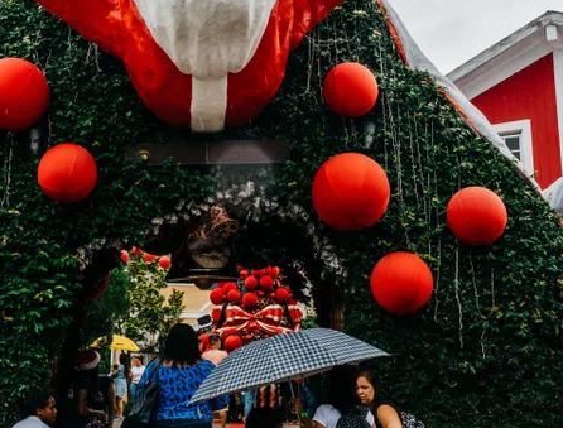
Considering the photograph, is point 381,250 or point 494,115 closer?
point 381,250

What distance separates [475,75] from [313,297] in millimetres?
5676

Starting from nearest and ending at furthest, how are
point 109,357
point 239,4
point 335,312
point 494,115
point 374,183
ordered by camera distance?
point 239,4 → point 374,183 → point 335,312 → point 494,115 → point 109,357

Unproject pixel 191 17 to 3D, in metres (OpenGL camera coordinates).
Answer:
(-0.55, 1.19, -4.84)

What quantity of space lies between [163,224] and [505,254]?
8.40 feet

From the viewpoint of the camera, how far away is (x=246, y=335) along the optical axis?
13.0 m

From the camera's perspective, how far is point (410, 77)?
6.56 metres

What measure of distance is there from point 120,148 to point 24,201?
0.80m

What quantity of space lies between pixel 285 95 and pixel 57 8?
187cm

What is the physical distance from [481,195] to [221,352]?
8.83m

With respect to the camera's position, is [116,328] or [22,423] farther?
[116,328]

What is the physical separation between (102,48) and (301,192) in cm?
181

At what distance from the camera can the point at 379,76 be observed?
648 centimetres

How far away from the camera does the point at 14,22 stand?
247 inches

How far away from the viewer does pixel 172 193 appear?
5997mm

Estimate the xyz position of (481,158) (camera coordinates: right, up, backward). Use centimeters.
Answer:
(154, 44, -645)

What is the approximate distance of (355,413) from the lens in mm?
4343

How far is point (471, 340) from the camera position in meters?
6.07

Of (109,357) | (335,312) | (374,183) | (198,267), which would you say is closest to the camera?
(374,183)

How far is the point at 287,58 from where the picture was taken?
5.82 meters

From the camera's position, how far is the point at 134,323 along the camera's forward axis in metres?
20.8

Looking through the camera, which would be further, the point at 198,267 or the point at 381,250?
the point at 198,267

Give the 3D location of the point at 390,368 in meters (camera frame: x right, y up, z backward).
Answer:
(0.78, -1.10, -6.02)
